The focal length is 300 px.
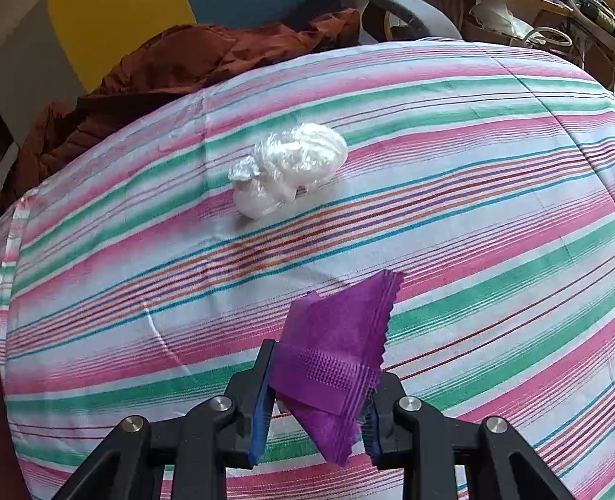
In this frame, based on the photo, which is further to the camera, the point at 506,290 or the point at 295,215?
the point at 295,215

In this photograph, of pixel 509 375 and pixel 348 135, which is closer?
pixel 509 375

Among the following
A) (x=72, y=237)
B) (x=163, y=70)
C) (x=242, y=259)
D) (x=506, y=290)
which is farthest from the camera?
(x=163, y=70)

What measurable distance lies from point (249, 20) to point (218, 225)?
622 millimetres

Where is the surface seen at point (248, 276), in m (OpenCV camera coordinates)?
(-0.036, 0.016, 0.175)

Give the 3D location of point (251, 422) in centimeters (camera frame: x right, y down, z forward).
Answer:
(-1.6, 4.7, 7.0)

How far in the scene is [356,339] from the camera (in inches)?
3.15

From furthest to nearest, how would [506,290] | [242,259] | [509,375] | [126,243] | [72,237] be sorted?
1. [72,237]
2. [126,243]
3. [242,259]
4. [506,290]
5. [509,375]

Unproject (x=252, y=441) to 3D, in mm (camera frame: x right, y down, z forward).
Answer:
(-15, 51, 65)

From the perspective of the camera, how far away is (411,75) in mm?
237

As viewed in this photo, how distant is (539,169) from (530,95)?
0.383 ft

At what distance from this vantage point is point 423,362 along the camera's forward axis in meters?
0.14

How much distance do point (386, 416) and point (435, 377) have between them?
76 millimetres

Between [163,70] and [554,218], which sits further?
[163,70]

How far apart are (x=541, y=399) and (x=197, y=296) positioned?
21.8cm

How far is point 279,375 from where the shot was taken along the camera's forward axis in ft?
0.29

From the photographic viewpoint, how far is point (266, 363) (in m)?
0.10

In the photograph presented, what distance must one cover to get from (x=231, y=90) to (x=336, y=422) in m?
0.30

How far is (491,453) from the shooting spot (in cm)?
5.0

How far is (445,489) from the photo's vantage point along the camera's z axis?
4.3cm

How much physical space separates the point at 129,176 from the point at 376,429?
28.5cm

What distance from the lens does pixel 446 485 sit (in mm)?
44

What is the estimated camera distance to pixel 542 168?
17.3cm
